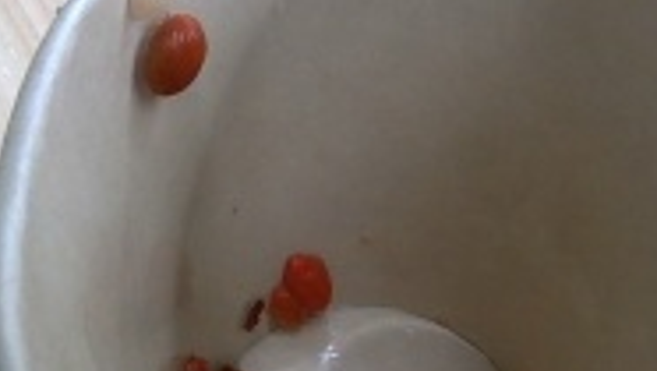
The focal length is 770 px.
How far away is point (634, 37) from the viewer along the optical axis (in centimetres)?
9.1

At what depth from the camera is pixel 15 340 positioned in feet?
0.211

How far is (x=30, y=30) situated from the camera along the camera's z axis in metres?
0.371

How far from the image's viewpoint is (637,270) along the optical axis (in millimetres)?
97

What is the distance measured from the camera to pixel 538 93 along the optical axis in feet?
0.352

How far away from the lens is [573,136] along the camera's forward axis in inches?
4.12
